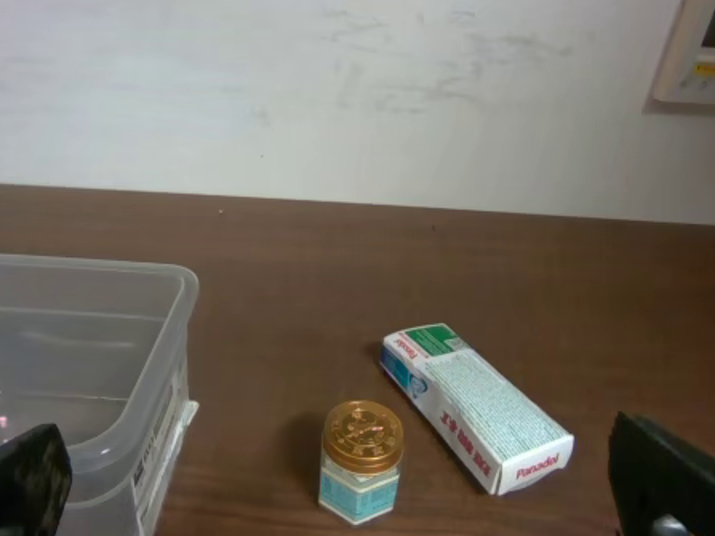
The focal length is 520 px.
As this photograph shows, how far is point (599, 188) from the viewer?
2.055 feet

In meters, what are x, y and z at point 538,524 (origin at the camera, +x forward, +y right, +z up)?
(0.280, 0.094, -0.134)

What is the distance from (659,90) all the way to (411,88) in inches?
10.17

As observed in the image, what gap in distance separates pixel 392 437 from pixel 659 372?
25.5cm

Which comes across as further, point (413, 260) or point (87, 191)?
point (87, 191)

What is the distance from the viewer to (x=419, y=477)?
29.6cm

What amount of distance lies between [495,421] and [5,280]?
0.921 ft

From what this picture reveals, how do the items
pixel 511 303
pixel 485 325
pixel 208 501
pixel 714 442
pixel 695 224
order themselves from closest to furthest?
pixel 208 501 < pixel 714 442 < pixel 485 325 < pixel 511 303 < pixel 695 224

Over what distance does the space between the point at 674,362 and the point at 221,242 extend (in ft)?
1.323

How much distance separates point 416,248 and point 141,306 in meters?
0.319

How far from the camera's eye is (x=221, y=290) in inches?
17.43

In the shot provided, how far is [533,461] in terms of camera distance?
0.929ft

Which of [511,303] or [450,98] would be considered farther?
[450,98]

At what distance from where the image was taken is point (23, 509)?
0.074 meters

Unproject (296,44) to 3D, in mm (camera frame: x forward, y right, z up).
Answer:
(532, -64, 233)

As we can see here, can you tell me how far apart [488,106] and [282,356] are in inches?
14.45

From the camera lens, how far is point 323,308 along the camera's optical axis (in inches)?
17.05

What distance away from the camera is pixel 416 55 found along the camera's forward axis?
1.782ft

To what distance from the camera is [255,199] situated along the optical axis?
24.28 inches

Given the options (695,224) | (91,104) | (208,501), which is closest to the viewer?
(208,501)

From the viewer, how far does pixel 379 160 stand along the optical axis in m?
0.601

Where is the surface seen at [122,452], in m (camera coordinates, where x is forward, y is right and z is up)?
(0.179, -0.084, -0.065)
